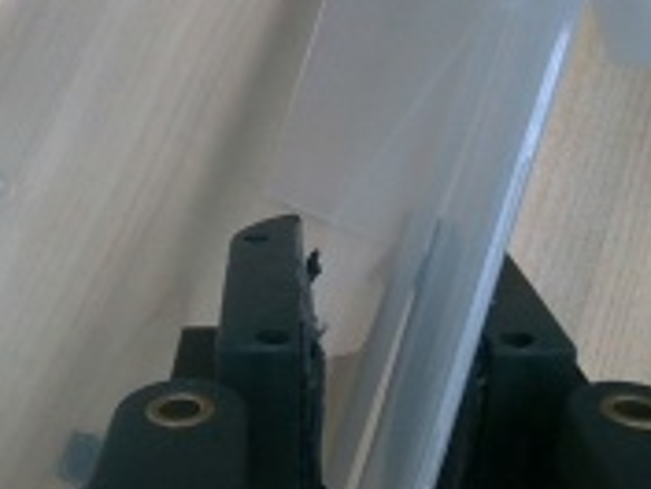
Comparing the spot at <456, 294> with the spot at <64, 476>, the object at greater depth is the spot at <64, 476>.
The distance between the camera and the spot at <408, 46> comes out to 9.0 centimetres.
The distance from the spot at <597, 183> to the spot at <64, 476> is 13.6 centimetres.
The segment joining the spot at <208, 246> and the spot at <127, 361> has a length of 2.9 centimetres.
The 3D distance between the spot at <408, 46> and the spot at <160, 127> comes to 9.6 centimetres.
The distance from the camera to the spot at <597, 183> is 19.2 centimetres.
